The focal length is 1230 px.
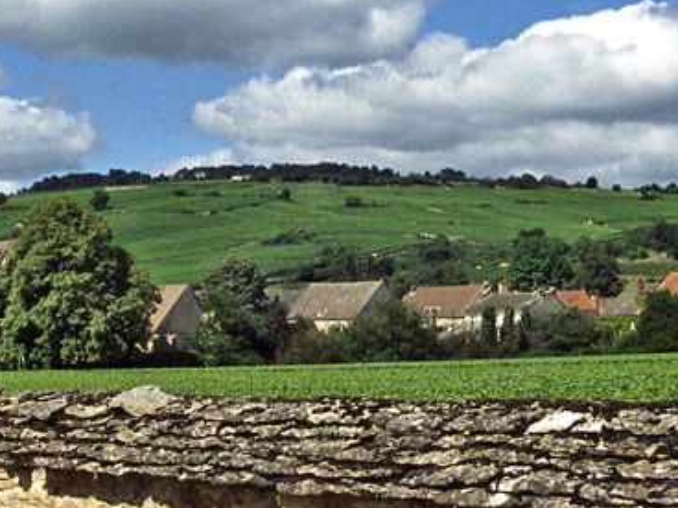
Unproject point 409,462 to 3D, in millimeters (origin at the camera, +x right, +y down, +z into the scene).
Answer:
(390, 1165, 6995)

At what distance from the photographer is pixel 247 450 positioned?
25.3ft

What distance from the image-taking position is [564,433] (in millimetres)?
6677

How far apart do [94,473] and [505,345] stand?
6849cm

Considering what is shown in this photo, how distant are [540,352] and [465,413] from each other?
228 feet

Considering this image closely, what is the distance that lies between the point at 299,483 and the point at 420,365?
136 ft

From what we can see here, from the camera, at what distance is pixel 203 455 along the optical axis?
787cm

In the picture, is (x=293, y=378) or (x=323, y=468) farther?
(x=293, y=378)

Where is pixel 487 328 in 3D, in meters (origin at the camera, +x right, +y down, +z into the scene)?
(9.52, 4.78, 80.63)

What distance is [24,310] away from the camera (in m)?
73.1

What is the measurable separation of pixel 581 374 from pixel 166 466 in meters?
27.6

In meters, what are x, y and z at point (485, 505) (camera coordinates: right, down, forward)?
(0.76, 1.31, 6.59)

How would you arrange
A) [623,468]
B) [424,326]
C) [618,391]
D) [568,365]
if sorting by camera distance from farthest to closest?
[424,326], [568,365], [618,391], [623,468]

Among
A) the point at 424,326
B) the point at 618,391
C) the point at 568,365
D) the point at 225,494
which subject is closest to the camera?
the point at 225,494

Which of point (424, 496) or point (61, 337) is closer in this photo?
point (424, 496)

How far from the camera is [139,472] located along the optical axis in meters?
8.04

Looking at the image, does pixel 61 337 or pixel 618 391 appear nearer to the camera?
pixel 618 391

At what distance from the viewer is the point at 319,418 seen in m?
7.76

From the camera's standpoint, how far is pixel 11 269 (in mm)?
74875

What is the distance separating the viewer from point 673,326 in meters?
70.3

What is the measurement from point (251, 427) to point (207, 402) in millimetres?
706

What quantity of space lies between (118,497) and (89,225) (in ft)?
223

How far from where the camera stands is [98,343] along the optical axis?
71.9m
